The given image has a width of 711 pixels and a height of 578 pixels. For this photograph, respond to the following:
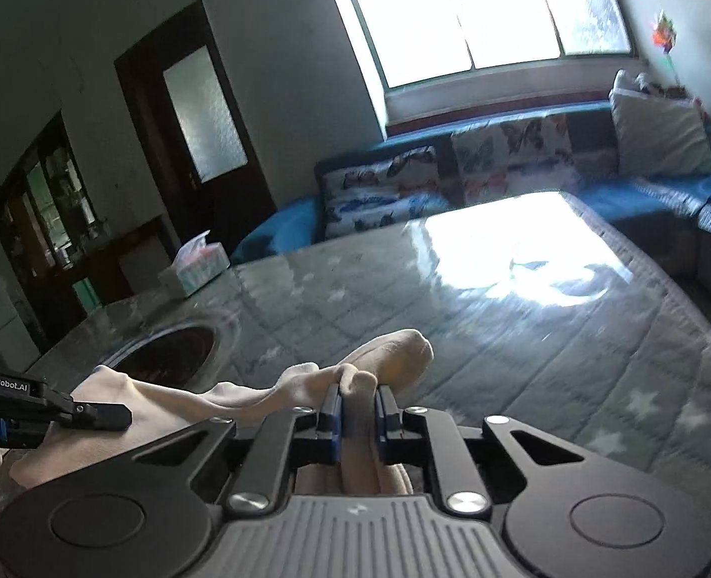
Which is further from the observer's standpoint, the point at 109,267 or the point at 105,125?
the point at 109,267

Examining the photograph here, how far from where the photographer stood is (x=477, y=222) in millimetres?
517

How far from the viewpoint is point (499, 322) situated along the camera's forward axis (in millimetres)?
295

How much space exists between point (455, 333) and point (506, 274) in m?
0.10

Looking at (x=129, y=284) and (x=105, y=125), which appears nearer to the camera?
(x=105, y=125)

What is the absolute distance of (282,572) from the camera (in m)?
0.04

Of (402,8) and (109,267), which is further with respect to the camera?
(109,267)

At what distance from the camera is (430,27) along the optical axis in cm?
218.8

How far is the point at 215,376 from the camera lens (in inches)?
14.36

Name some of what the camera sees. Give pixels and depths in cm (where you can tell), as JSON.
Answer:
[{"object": "single cream garment", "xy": [257, 398]}, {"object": "worktop", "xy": [508, 338], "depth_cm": 27.2}]

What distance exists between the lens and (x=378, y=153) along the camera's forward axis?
186.0 cm

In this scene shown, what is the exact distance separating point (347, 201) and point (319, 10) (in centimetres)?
117.0

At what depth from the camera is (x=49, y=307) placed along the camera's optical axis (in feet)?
10.93

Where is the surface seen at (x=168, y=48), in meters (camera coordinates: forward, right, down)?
(1.972, -1.310, -1.711)

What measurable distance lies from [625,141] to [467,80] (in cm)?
119.6

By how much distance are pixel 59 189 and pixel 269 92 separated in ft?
8.23

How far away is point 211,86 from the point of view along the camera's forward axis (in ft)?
7.51

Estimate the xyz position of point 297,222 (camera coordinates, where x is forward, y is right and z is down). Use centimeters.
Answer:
(168.6, -26.7, -30.8)
